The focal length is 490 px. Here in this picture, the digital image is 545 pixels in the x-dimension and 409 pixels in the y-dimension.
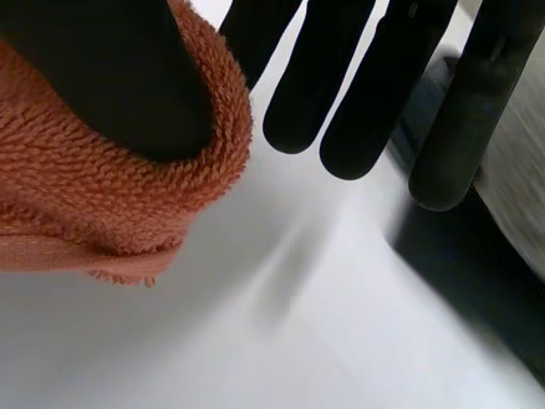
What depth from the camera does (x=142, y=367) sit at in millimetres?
163

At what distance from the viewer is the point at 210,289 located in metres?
0.187

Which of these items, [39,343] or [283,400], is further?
[283,400]

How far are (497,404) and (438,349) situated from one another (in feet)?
0.173

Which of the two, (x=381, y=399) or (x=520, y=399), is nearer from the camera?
(x=381, y=399)

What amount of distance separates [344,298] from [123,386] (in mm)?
106

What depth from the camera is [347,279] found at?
0.231m

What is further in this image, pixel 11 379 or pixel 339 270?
pixel 339 270

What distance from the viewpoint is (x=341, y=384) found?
0.685 feet

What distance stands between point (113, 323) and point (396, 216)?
16.4cm

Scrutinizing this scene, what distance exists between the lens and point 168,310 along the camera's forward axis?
6.87 inches

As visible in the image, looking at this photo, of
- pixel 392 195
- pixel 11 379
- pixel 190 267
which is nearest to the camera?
pixel 11 379

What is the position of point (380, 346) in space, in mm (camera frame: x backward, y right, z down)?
(-229, 50, 66)

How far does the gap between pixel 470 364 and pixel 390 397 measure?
0.068 metres

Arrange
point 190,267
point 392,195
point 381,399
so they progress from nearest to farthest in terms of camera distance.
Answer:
point 190,267 → point 381,399 → point 392,195

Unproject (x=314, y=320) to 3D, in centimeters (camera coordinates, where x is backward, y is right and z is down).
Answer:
(-21.1, 1.8, 4.9)

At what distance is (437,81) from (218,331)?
205 millimetres

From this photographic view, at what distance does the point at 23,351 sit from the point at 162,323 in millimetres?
44

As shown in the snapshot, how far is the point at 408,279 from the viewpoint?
0.841 feet

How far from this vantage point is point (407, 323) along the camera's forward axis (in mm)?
246

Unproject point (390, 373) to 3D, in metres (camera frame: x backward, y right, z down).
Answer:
(-0.228, 0.055, 0.078)

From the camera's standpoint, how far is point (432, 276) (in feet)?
0.875

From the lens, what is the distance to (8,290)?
14.6 cm
